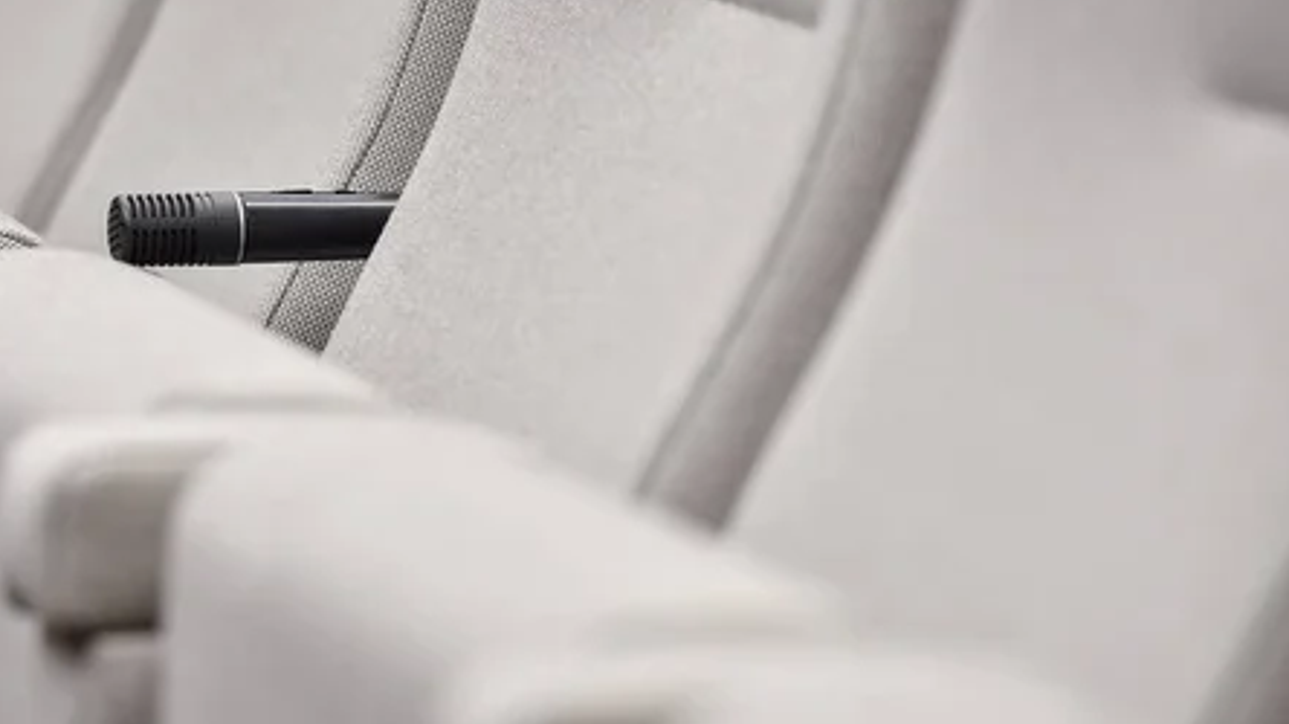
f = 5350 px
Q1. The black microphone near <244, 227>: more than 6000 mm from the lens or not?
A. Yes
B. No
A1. B. No

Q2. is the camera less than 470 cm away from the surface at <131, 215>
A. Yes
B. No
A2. A. Yes

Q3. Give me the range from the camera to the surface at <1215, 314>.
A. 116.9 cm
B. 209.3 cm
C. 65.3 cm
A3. B. 209.3 cm

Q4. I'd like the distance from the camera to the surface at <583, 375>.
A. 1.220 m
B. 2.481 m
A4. B. 2.481 m

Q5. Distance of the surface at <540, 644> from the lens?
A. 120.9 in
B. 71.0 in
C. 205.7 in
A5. B. 71.0 in

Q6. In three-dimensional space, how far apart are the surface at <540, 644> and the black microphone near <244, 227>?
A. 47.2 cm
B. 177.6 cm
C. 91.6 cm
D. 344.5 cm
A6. C. 91.6 cm

